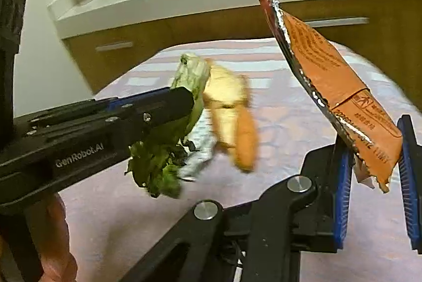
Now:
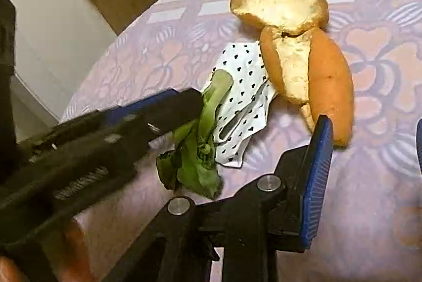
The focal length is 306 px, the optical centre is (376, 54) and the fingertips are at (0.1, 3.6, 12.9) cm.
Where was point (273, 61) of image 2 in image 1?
[215, 122]
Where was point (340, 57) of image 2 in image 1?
[253, 122]
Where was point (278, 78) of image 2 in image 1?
[218, 131]
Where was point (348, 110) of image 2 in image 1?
[254, 152]
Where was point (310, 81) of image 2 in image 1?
[236, 134]
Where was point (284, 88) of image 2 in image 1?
[221, 138]
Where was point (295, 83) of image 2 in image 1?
[228, 135]
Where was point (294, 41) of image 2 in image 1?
[228, 111]
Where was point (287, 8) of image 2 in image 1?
[225, 89]
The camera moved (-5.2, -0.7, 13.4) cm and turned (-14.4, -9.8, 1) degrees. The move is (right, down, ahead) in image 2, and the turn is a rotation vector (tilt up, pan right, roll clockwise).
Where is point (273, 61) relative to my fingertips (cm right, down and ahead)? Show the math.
Same point in image 1: (215, 122)
Lens distortion: too large to triangulate
Depth ≈ 18.1 cm
Right of the camera ≈ -6.4 cm
Down from the camera ≈ 0.5 cm
From the fingertips = (right, down, depth) − fingertips = (-6.4, 0.5, 18.1) − (0.1, 3.6, 12.9) = (-6.5, -3.1, 5.2) cm
Between the fingers? no
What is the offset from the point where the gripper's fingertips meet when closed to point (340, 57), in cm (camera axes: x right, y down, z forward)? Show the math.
Same point in image 1: (253, 122)
Lens distortion: too large to triangulate
Depth ≈ 18.0 cm
Right of the camera = (x − centre x) × depth / focal length = (340 − 376) × 18.0 / 306 = -2.1 cm
Down from the camera = (y − centre y) × depth / focal length = (57 − 54) × 18.0 / 306 = 0.2 cm
From the fingertips = (right, down, depth) − fingertips = (-2.1, 0.2, 18.0) − (0.1, 3.6, 12.9) = (-2.2, -3.4, 5.1) cm
Between the fingers? no
